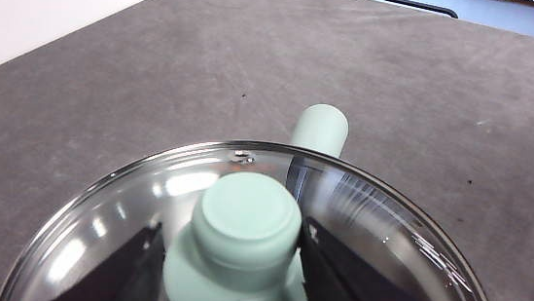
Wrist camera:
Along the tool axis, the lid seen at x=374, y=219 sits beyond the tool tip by 1.7 in.
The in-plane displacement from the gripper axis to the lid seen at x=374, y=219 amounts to 2.2 in to the right and 0.9 in down.
